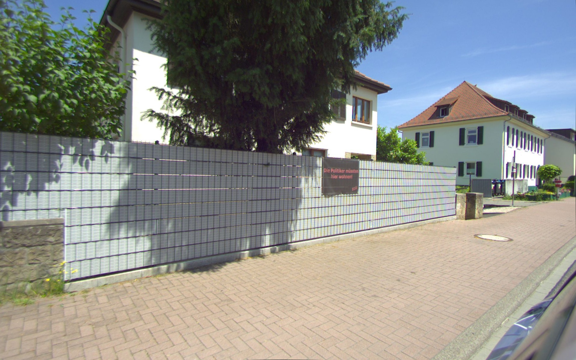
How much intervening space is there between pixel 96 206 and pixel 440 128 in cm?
3767

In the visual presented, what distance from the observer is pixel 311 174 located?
19.5 feet

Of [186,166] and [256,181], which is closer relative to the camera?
[186,166]

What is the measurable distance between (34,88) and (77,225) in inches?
59.3

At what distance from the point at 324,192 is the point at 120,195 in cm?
378

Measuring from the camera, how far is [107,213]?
3.72 m

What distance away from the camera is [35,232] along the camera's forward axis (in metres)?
3.25

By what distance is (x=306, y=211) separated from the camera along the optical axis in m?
5.87

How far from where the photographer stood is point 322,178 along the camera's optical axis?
20.2 ft

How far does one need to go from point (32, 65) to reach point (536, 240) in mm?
9536

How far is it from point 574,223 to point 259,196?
11084 millimetres

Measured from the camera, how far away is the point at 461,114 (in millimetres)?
33228

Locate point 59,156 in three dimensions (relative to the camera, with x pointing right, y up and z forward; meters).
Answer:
(-2.58, 0.22, 3.42)

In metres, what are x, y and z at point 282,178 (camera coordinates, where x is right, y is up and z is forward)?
(-0.04, -0.03, 5.48)

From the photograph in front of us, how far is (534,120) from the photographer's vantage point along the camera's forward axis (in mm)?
39654

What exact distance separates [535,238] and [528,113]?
40141mm

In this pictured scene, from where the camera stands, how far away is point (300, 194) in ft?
19.0

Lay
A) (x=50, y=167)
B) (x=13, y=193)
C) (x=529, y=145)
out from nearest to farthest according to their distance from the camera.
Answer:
(x=13, y=193), (x=50, y=167), (x=529, y=145)

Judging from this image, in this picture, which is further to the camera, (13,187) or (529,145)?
(529,145)

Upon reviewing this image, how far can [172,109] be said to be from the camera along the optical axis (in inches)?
162

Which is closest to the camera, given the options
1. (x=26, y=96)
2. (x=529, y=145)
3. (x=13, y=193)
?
(x=26, y=96)

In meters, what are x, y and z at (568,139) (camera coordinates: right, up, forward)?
(40.04, 4.98, 41.96)

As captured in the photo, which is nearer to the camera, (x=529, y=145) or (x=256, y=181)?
(x=256, y=181)
